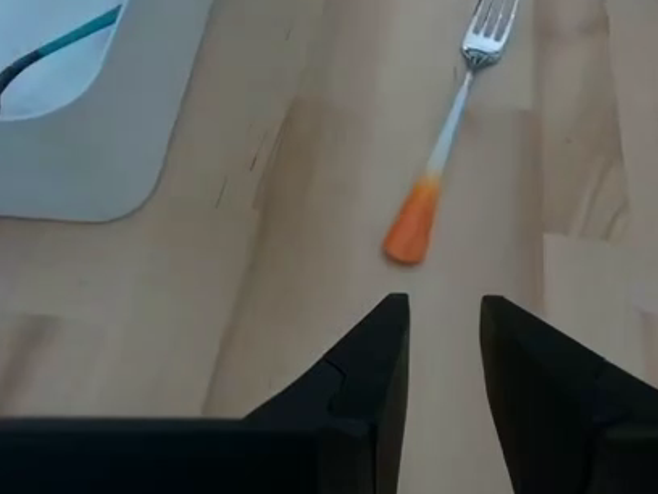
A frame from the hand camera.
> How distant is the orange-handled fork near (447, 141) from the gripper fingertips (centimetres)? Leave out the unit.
18.3
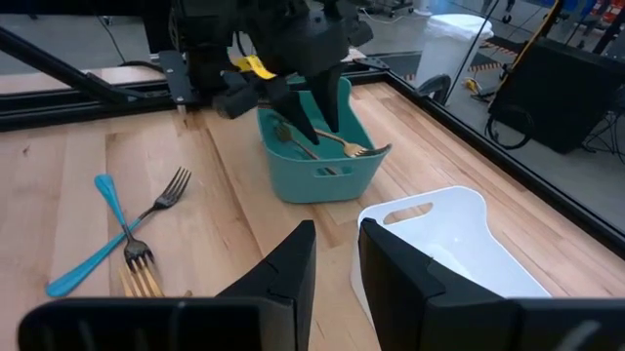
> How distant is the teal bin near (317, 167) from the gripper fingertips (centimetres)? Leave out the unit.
22.7
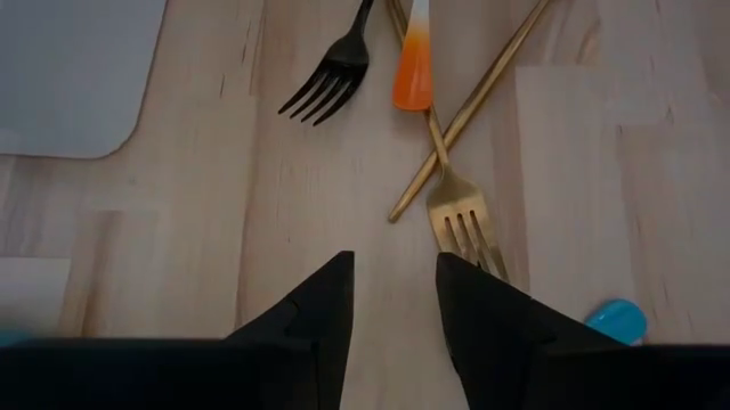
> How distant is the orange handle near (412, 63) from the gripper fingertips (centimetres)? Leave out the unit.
11.4
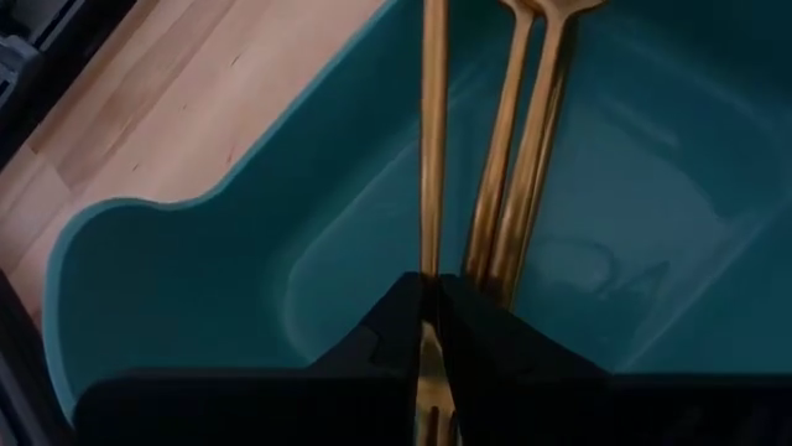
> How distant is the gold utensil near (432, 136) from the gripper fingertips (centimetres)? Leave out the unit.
4.9
